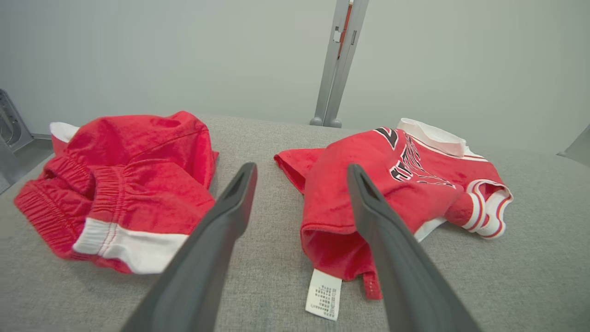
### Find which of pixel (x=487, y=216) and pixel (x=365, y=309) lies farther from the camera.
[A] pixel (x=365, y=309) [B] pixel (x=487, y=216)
[B]

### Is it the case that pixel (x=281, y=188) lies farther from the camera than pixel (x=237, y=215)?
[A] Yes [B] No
[A]

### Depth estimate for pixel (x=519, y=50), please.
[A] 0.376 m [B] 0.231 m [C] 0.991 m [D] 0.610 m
[D]

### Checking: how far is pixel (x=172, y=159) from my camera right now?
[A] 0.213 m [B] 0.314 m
[A]

